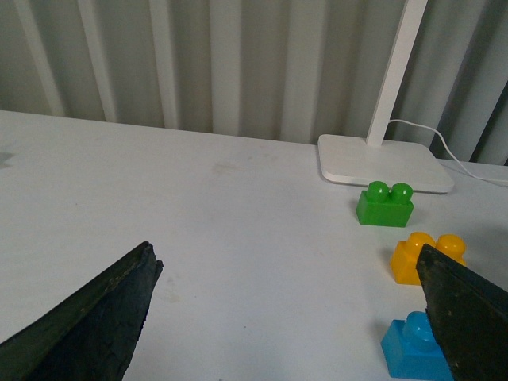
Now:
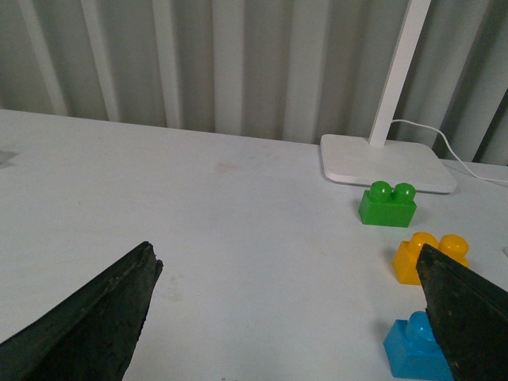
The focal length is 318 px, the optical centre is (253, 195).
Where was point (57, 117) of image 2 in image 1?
[54, 118]
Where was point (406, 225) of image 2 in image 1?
[404, 225]
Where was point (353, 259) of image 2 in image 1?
[351, 259]
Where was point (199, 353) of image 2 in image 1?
[196, 354]
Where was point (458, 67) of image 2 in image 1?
[455, 67]
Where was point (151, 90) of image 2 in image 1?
[148, 91]
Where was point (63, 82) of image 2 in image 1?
[60, 82]
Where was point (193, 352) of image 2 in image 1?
[190, 353]
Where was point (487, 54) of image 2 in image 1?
[484, 54]
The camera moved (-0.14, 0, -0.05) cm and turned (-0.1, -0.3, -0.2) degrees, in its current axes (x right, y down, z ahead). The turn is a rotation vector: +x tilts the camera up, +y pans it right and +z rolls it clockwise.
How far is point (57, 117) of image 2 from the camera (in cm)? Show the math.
Match in image 1: (54, 118)
Lens distortion: small
With the camera's turn undone = (54, 118) rotated by (0.1, 0.3, 0.2) degrees = (56, 117)
Shift in x = 56 - 57 = -1 px, too small to triangulate
Depth ≈ 70.6 cm
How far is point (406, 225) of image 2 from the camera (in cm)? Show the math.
Match in image 1: (404, 225)
Lens distortion: small
With the camera's turn undone = (404, 225) rotated by (0.1, 0.3, 0.2) degrees = (406, 225)
Shift in x = 406 - 406 = 0 px, too small to triangulate
Depth ≈ 43.1 cm
